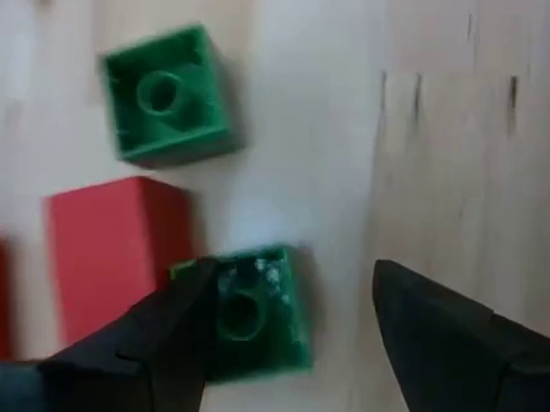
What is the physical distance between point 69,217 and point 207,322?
4.9cm

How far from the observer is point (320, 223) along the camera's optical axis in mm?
126

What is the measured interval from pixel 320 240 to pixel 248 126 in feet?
0.140

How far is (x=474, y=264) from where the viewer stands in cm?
11.9

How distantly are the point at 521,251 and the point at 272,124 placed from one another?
81mm

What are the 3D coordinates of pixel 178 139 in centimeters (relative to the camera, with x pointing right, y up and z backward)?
(-2.6, 1.8, -11.0)

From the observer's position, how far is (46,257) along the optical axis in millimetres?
139

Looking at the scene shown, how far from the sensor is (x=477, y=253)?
119mm

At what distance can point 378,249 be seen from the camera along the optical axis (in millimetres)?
123

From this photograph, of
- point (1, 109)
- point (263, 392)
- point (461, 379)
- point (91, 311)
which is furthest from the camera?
point (1, 109)

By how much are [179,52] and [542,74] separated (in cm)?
10.5

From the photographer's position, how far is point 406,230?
0.123 meters

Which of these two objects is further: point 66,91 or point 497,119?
point 66,91

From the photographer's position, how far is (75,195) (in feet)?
0.352

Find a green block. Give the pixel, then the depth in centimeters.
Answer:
[257, 311], 10.7 centimeters

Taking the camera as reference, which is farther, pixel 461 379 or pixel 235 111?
pixel 235 111

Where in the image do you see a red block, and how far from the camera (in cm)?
[115,249], 10.4 cm

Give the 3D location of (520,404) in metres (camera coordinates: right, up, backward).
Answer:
(0.033, -0.027, -0.056)

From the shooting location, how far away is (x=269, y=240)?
0.421ft
